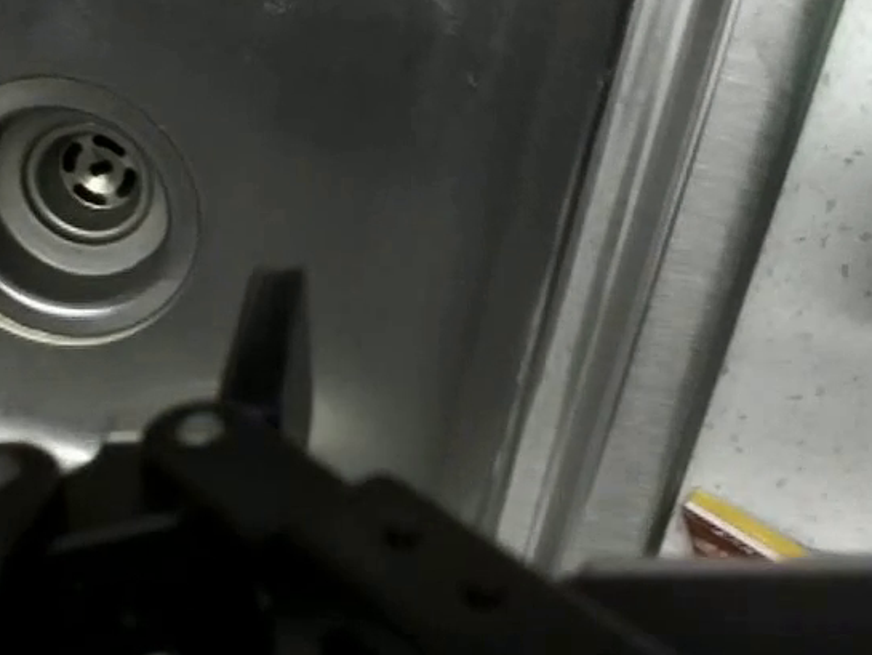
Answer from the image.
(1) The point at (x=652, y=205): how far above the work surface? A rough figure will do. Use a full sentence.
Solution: The point at (x=652, y=205) is 0 cm above the work surface.
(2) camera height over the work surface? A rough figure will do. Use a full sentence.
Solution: The camera is 30 cm above the work surface.
